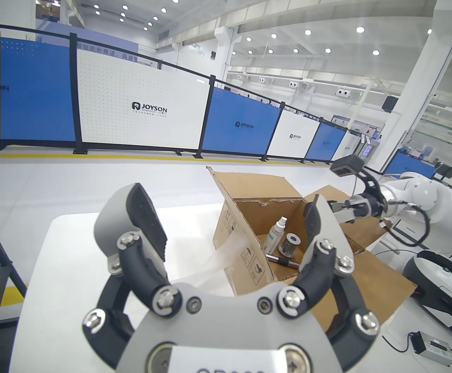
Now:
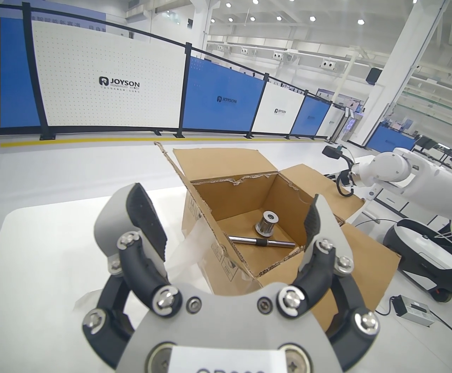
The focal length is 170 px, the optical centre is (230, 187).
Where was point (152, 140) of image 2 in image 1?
[174, 160]
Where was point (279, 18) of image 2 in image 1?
[295, 50]
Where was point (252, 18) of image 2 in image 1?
[270, 51]
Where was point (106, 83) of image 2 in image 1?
[137, 108]
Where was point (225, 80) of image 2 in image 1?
[244, 107]
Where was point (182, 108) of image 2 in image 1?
[202, 131]
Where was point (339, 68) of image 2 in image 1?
[354, 96]
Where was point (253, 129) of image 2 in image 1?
[268, 152]
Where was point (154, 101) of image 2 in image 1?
[178, 124]
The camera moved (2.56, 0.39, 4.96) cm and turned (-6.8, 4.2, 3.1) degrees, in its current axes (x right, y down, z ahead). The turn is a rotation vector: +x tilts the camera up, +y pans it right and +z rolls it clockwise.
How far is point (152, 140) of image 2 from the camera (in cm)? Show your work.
In image 1: (174, 160)
Lens distortion: small
Corrected for the turn = (174, 160) rotated by (6.8, -4.2, -3.1) degrees = (156, 141)
Parallax in x = 156 - 152 = 4 px, too small to triangulate
Depth by eye ≈ 225.8 cm
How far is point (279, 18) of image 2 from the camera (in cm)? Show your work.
In image 1: (295, 50)
Lens distortion: too large to triangulate
Depth by eye ≈ 619.7 cm
